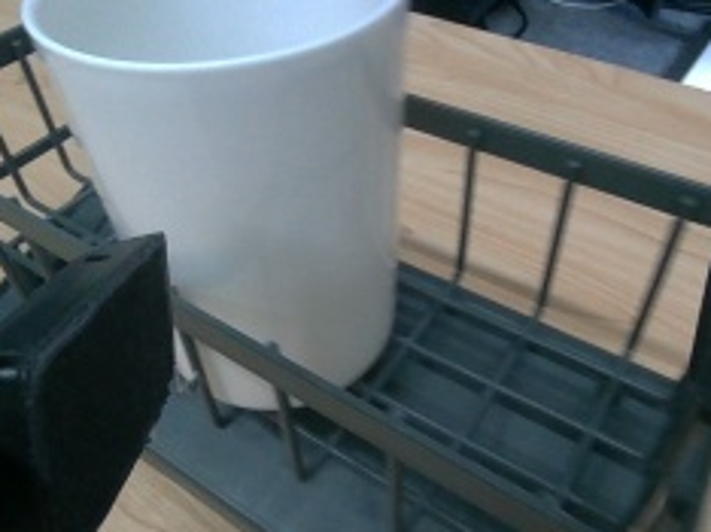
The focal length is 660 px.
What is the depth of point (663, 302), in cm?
25.9
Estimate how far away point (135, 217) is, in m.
0.132
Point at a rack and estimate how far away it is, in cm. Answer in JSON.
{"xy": [490, 478], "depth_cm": 10.2}
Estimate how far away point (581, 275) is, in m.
0.271
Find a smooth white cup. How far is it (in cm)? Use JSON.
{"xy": [217, 25], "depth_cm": 16.6}
